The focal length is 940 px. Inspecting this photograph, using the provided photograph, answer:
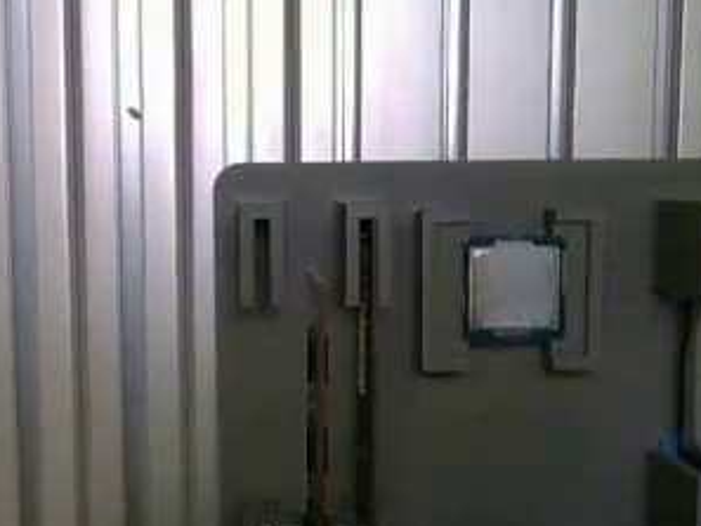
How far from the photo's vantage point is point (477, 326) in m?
0.335

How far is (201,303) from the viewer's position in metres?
0.338

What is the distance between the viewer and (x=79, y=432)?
0.339 meters

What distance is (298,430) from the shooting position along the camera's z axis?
0.339 meters

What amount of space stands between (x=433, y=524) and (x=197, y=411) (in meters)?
0.097

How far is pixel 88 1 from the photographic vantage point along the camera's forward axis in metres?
0.327

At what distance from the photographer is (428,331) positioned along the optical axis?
0.334m

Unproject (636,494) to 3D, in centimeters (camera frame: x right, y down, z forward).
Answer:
(10.5, 8.6, 35.7)

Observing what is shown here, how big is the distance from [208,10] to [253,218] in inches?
3.16

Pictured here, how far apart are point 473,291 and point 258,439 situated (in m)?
0.094

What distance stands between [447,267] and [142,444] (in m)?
0.129

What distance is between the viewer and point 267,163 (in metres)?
0.334

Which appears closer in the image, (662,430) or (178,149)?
(178,149)

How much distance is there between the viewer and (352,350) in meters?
0.338

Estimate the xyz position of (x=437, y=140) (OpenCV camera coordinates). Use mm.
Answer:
(31, -44, 345)

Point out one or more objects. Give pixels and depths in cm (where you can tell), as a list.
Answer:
- tray (503,491): 35.1 cm
- ram (315,404)

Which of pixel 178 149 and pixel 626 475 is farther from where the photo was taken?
pixel 626 475
